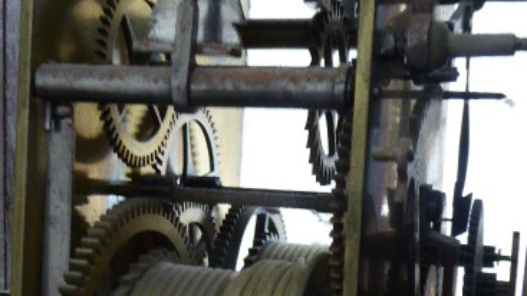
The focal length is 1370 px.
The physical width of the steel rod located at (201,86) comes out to 0.7 cm.
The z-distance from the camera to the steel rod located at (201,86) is 24.0 cm.
